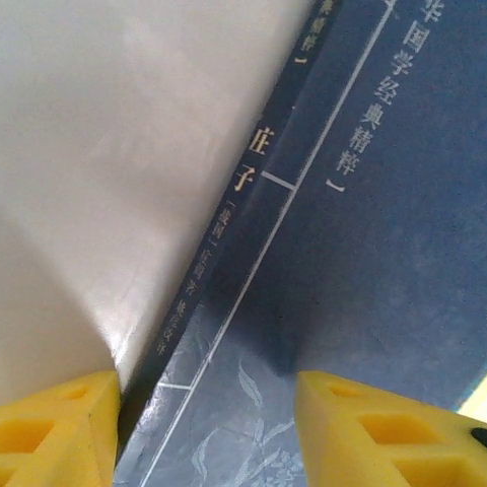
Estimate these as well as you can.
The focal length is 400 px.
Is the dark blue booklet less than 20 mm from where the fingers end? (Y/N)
N

